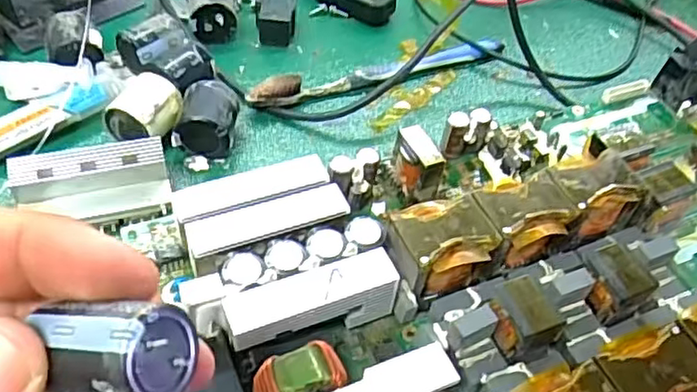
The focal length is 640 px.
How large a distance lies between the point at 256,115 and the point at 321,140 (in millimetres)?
43

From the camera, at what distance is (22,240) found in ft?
0.380

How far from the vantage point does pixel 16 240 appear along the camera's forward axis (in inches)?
4.56

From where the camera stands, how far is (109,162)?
0.996 feet

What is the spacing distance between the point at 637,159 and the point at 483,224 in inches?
4.14

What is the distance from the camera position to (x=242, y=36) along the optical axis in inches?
16.92

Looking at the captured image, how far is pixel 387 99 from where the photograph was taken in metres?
0.392

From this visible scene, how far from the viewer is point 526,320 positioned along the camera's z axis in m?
0.251

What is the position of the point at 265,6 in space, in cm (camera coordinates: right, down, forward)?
(-5.5, -12.4, 41.7)

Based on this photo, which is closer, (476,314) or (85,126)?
(476,314)

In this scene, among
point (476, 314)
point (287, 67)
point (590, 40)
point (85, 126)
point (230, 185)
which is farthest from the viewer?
point (590, 40)

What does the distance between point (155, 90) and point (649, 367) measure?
264mm

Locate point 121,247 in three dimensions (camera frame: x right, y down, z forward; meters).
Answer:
(-0.042, 0.010, 0.118)

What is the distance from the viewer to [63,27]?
365 mm

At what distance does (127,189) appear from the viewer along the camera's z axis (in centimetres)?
31.5

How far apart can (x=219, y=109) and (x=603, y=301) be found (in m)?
0.209

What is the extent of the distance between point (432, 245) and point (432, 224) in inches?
0.44

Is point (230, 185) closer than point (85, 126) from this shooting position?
Yes

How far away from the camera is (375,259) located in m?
0.263

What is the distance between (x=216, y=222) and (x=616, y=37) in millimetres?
337

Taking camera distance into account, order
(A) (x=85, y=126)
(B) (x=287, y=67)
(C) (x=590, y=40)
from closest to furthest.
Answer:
1. (A) (x=85, y=126)
2. (B) (x=287, y=67)
3. (C) (x=590, y=40)

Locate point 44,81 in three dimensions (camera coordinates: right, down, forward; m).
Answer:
(-0.178, -0.067, 0.374)

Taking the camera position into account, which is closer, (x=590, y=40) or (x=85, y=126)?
(x=85, y=126)
